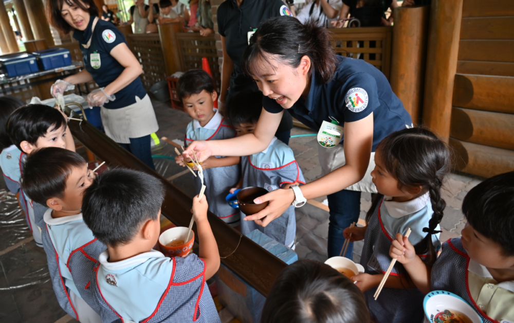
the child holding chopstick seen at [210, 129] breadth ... 0.3 m
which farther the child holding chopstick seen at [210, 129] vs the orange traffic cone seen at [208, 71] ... The orange traffic cone
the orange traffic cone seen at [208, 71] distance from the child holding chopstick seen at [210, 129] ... 2.5 m
